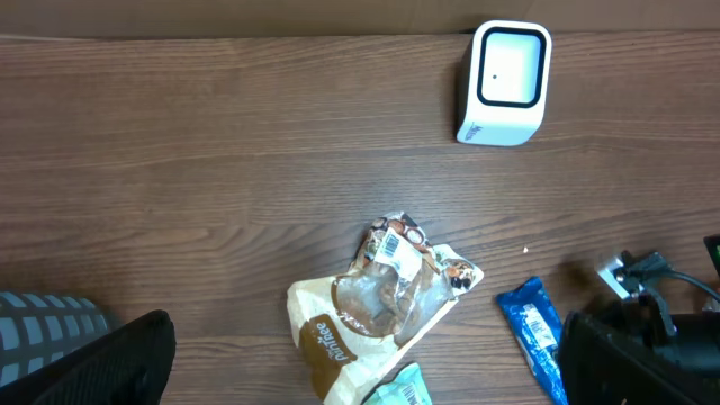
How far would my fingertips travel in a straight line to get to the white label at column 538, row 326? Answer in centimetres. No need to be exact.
about 38 cm

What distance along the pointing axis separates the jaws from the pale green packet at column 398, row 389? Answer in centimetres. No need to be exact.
about 19 cm

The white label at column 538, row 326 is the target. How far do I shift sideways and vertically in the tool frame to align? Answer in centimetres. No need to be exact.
right: 20 cm; down: 23 cm

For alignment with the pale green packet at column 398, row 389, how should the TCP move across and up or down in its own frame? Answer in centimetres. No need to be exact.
right: 4 cm; down: 27 cm

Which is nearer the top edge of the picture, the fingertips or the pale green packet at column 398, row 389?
the fingertips

